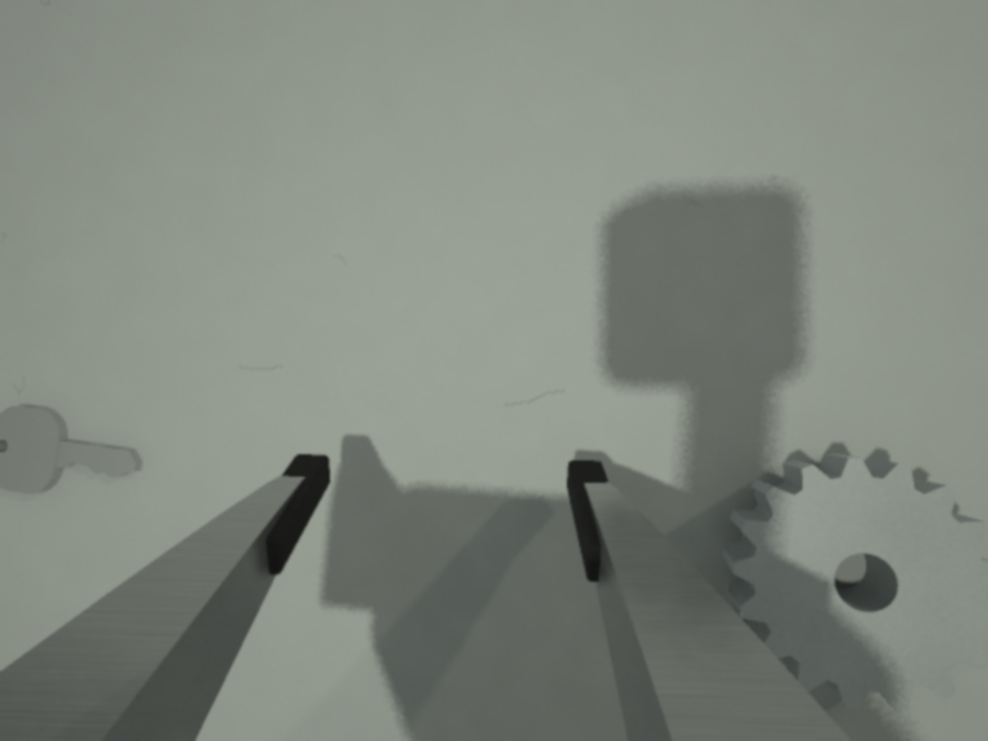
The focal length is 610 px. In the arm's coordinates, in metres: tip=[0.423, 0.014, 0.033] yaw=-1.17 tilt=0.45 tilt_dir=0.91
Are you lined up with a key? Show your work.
Key: at (50, 451)
Spot straight below the gripper: (469, 466)
Offset right in the picture ≈ -0.132 m
Offset up in the picture ≈ -0.001 m
Picture right, in the arm's axes = (cos(yaw), sin(yaw)) = (cos(-1.17), sin(-1.17)) = (0.390, -0.921)
Picture up, in the arm's axes = (-sin(yaw), cos(yaw)) = (0.921, 0.390)
Move = offset right × picture right + offset up × picture up = -0.132 × (0.390, -0.921) + (-0.001) × (0.921, 0.390) = (-0.052, 0.121) m
Goal = tip + move = (0.423, 0.014) + (-0.052, 0.121) = (0.371, 0.135) m
Length of the move = √((-0.052)² + 0.121²) = 0.132 m
Lined up (within 0.02 m)? 0.132 ≥ 0.02, so no
